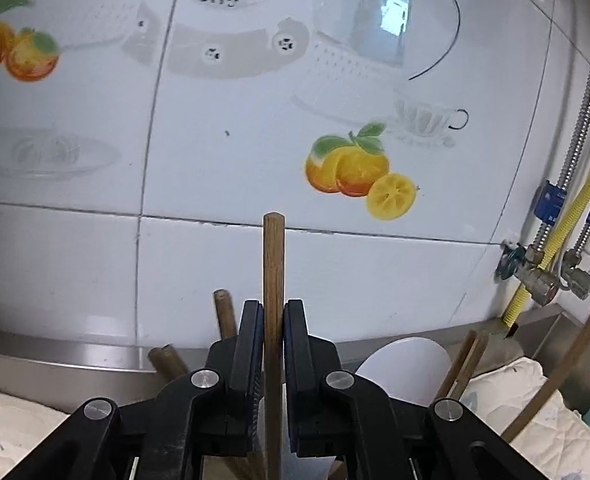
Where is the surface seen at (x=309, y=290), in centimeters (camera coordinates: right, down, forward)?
(1.2, 4.0, 27.7)

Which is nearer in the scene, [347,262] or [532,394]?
[347,262]

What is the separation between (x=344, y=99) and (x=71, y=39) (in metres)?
0.168

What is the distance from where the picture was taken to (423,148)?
0.250 metres

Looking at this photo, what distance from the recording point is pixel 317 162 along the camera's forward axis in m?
0.226

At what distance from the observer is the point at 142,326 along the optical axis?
0.241m

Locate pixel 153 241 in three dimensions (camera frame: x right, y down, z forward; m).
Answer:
(-0.090, 0.002, 0.213)

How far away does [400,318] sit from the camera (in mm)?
337

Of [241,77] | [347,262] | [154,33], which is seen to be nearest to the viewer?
[154,33]

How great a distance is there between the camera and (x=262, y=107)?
0.647 feet

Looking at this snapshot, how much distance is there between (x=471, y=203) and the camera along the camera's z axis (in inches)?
11.72

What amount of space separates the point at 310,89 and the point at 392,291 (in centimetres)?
19.4

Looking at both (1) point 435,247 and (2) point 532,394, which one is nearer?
(1) point 435,247

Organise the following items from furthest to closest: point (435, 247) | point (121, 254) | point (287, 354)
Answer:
point (435, 247)
point (121, 254)
point (287, 354)

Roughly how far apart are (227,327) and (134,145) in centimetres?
11.5

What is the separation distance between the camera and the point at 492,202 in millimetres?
309

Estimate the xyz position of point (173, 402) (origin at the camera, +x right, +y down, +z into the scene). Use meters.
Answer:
(-0.028, 0.038, 0.073)

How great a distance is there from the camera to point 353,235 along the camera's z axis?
266 mm

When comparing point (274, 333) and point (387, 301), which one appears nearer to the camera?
point (274, 333)

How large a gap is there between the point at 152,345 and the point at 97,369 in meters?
0.050

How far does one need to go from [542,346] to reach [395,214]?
494mm

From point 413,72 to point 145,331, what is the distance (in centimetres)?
27.1

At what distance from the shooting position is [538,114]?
282mm
